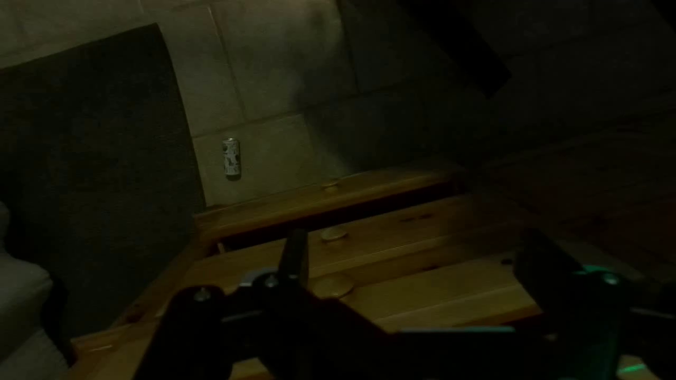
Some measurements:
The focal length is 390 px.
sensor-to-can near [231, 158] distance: 1017 millimeters
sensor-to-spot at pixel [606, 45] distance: 1001 millimeters
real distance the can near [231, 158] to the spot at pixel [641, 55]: 1098 millimeters
